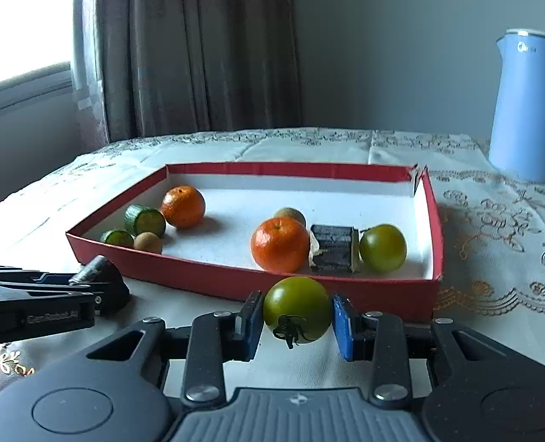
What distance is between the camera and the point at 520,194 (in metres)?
0.32

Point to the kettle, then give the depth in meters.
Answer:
(536, 109), 0.319 meters

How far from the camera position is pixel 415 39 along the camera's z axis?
3.101 feet

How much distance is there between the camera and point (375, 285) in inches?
6.68

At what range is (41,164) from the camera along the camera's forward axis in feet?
2.67

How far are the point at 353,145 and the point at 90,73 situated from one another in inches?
30.99

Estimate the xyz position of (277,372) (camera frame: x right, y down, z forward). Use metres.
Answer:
(0.002, 0.083, 0.163)

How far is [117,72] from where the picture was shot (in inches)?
30.80

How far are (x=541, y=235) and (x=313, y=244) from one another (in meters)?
0.24

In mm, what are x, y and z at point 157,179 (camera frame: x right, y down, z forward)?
(-149, -54, 395)

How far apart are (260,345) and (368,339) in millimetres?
107

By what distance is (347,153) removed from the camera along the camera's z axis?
495mm

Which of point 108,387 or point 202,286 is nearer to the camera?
point 108,387

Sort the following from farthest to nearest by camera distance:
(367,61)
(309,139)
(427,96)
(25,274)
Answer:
1. (367,61)
2. (427,96)
3. (309,139)
4. (25,274)

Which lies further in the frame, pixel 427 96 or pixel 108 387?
pixel 427 96

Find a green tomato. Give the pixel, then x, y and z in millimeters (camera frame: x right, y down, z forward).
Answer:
(297, 308), at (10, 34, 122)

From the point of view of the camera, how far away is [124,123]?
2.802ft

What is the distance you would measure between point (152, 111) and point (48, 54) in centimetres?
47.0

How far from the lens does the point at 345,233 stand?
0.22m
